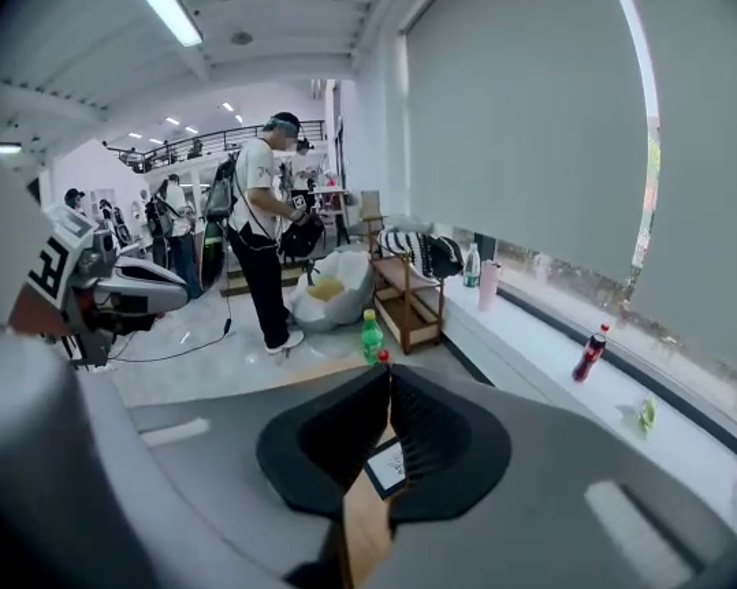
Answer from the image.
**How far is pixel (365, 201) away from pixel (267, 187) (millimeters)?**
1609 millimeters.

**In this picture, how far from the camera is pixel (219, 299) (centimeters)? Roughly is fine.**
226 centimeters.

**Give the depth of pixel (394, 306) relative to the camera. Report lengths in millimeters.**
1807 millimeters.

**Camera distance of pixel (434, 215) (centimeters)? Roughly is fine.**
149 centimeters.

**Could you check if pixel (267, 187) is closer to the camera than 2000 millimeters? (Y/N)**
Y.

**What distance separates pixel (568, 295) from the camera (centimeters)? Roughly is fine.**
80 centimeters.

